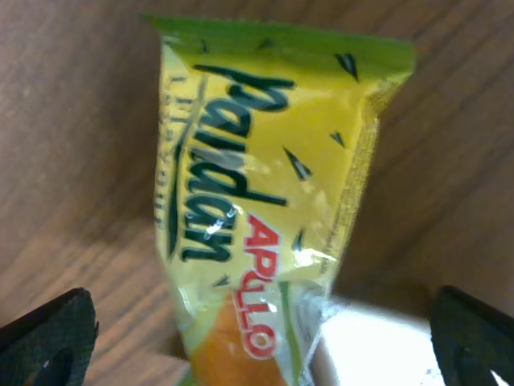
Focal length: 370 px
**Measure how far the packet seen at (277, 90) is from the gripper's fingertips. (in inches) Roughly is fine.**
2 in

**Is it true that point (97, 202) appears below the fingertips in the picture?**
no

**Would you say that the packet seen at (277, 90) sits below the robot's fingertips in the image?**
no

